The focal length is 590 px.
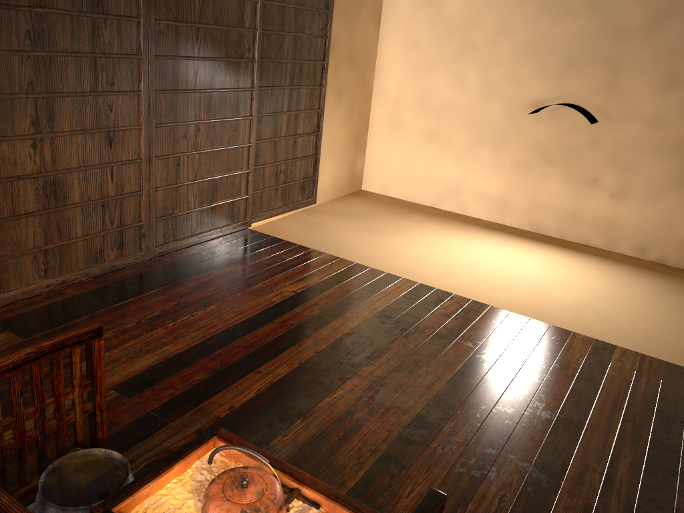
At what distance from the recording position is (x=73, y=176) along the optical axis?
3.09 meters

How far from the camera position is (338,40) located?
16.2ft

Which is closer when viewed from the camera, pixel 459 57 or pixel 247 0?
pixel 247 0

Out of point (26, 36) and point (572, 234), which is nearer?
point (26, 36)

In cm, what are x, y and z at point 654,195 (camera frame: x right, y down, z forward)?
(242, -34, 457)

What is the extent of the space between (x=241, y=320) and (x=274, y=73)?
208 cm

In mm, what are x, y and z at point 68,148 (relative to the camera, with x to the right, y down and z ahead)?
(-1397, -463, 3024)

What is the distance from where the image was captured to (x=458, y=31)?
5.09 metres

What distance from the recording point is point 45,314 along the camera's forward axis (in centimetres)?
288

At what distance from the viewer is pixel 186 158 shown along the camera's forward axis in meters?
3.73

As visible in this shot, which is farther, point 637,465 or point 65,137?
point 65,137

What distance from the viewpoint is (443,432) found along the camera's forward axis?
232cm

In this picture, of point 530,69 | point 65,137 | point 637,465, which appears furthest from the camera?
point 530,69

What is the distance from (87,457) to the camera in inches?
69.4

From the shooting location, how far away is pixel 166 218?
370 centimetres

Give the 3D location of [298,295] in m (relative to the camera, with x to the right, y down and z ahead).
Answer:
(-0.25, 0.32, 3.38)

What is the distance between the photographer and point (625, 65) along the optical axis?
4.48m

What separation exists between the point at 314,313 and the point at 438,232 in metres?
2.01

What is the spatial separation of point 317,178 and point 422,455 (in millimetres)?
3292

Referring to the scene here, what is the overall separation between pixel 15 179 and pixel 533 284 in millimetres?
3157

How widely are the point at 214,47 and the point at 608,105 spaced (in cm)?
301

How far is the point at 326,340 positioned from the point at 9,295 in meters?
1.59

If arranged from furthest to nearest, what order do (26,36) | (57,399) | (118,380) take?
(26,36) → (118,380) → (57,399)
